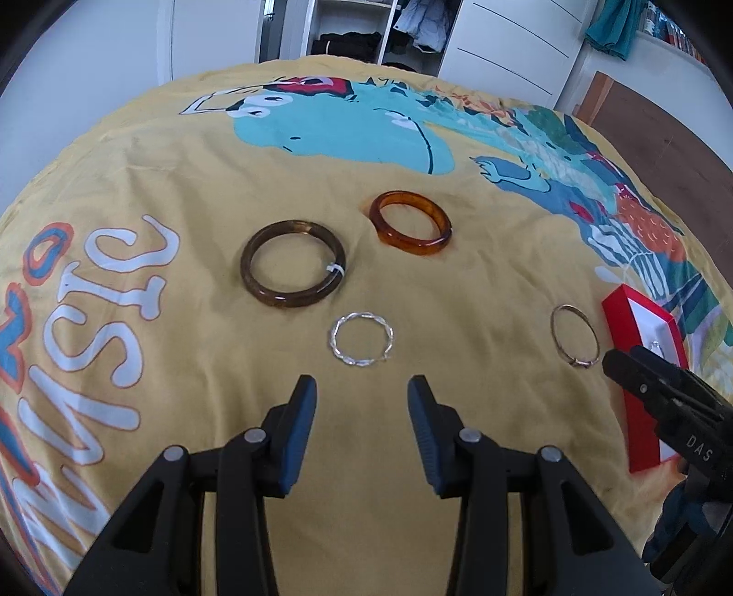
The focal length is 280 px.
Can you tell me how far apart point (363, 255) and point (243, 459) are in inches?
6.63

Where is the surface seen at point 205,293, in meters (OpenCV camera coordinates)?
(-0.103, -0.010, 0.164)

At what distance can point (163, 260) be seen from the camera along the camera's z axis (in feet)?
0.549

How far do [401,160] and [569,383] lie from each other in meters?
0.298

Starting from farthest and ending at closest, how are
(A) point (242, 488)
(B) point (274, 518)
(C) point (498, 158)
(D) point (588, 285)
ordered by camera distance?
(C) point (498, 158), (D) point (588, 285), (B) point (274, 518), (A) point (242, 488)

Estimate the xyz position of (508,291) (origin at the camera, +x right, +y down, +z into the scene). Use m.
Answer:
(0.127, -0.015, 0.222)

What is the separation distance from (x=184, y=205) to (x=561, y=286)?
1.233 ft

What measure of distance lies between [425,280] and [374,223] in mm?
64

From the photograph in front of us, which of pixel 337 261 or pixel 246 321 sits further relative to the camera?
pixel 337 261

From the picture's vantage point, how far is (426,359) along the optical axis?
0.565ft

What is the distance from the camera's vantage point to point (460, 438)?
0.074 m

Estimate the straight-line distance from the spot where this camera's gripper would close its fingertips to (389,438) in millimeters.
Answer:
40

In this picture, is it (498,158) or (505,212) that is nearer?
(505,212)

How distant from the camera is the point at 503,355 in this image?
18.5cm

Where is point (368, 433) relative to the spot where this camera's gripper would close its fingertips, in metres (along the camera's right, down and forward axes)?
(0.003, 0.032, 0.010)

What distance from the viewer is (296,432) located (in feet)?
0.266

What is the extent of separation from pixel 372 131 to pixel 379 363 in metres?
0.338

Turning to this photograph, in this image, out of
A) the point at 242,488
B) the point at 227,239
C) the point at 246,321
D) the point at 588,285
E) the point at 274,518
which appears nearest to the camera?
the point at 242,488

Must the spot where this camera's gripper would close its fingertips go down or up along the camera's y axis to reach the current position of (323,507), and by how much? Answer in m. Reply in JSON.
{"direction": "down", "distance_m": 0.064}

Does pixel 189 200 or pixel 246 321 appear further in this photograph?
pixel 189 200

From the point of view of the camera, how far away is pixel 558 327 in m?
0.214

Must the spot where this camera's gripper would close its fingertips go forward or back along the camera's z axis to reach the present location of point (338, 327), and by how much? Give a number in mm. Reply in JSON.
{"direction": "forward", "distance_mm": 45}

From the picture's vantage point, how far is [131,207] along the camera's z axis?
0.184 metres

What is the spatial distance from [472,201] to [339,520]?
315mm

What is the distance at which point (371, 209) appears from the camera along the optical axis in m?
0.229

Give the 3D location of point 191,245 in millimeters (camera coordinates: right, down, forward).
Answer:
(-129, -48, 181)

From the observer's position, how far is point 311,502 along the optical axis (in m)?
0.114
